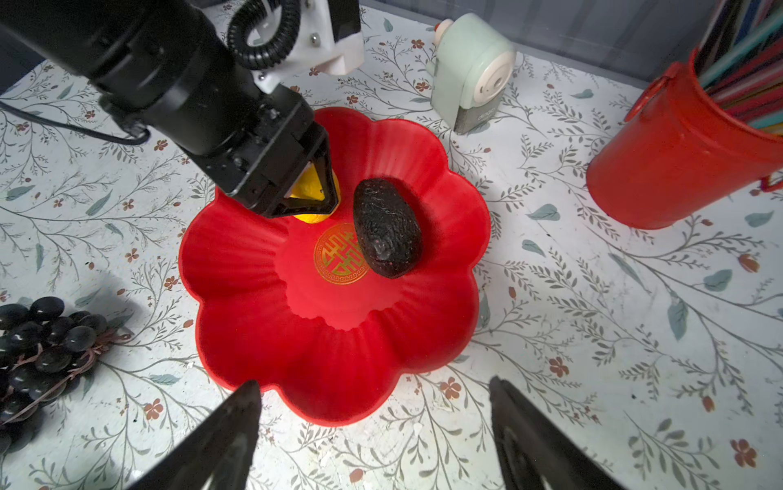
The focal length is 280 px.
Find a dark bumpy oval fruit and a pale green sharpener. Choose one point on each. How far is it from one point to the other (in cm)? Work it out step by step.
Dark bumpy oval fruit: at (384, 218), depth ≈ 22.2 cm
Pale green sharpener: at (471, 65), depth ≈ 24.9 cm
Difference across the image ≈ 15.4 cm
Depth difference = 24.9 - 22.2 = 2.7 cm
Distance = sqrt(difference across the image^2 + depth difference^2) = sqrt(15.4^2 + 2.7^2) = 15.6 cm
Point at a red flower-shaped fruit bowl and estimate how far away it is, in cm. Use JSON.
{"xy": [308, 325], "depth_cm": 24.4}
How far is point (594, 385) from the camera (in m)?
0.219
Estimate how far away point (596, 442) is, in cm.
20.6
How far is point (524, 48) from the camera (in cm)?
37.9
